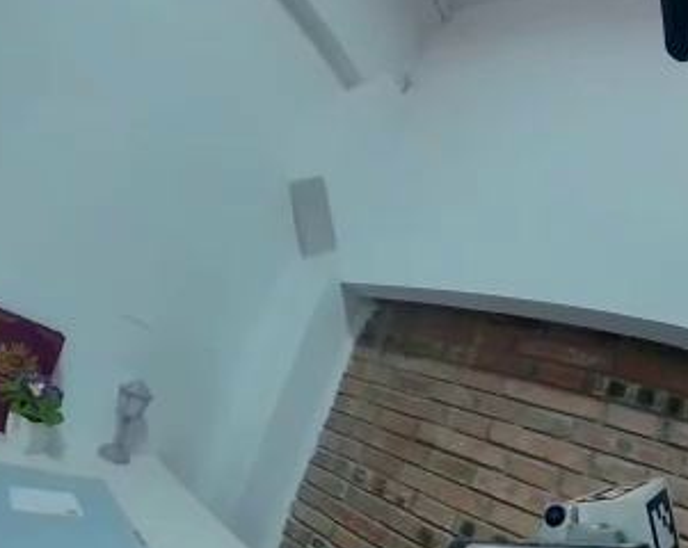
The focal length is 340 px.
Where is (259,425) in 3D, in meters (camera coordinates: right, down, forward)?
(-0.227, 0.392, 0.829)

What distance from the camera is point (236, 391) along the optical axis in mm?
915

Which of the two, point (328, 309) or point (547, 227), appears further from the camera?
point (328, 309)

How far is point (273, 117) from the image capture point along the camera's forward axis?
1.020 m

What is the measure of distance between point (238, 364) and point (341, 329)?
0.325 metres

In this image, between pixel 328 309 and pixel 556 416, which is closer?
pixel 556 416

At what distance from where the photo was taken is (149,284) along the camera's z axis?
0.752 meters

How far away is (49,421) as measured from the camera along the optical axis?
44.1 centimetres

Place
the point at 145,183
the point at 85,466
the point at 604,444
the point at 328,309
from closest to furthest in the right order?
the point at 85,466 → the point at 604,444 → the point at 145,183 → the point at 328,309

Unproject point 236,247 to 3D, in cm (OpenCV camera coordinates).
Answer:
(-28.6, -7.8, 93.3)

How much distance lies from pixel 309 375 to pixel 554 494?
69.0 cm

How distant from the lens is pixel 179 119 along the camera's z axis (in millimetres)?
807

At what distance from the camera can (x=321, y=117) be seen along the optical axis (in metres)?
1.160

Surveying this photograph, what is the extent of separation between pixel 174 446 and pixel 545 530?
872 mm

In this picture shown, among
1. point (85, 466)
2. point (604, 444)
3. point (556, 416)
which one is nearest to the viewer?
point (85, 466)

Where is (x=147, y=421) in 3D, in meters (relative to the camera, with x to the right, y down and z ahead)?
(-0.489, 0.336, 0.717)

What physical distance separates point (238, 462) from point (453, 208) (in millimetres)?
905

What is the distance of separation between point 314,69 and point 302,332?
85.9cm

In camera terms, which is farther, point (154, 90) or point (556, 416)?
point (154, 90)

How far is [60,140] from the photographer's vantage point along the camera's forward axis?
60.2 centimetres

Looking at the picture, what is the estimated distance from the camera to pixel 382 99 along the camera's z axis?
1.318m

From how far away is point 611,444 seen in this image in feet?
1.828

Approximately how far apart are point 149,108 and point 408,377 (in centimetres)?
92.9
